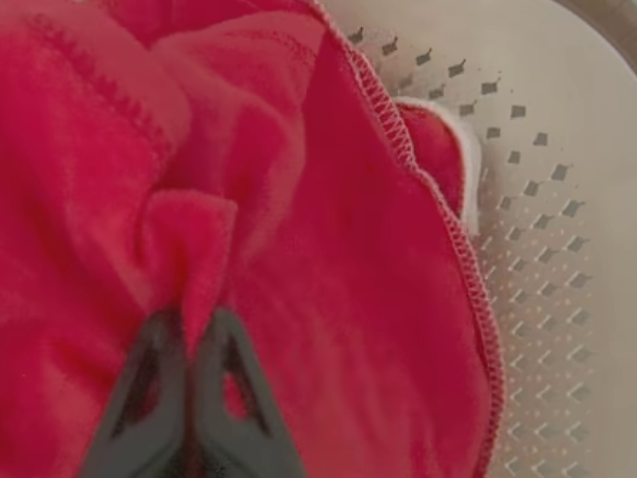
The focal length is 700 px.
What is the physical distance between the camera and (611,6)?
0.744ft

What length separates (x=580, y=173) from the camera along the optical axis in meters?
0.245

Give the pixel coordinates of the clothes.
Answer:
[13, 251]

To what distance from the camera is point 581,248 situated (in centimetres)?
23.9

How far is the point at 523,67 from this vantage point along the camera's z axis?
0.829 ft

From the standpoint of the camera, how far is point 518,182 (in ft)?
0.866

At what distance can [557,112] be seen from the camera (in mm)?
252
